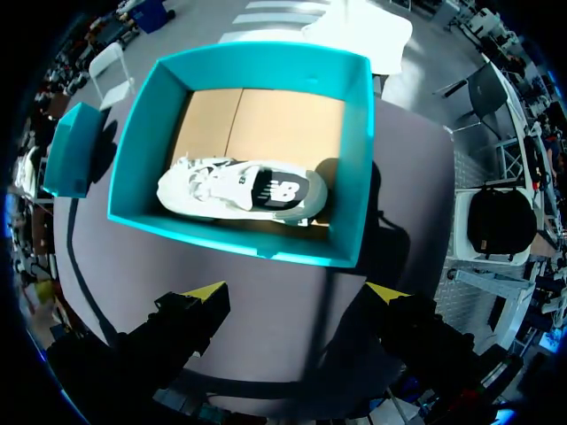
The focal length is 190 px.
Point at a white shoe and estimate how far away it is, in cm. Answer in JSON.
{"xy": [240, 188], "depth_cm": 21.3}
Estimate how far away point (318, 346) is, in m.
0.34
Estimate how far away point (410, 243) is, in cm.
33.8
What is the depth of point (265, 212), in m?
0.23
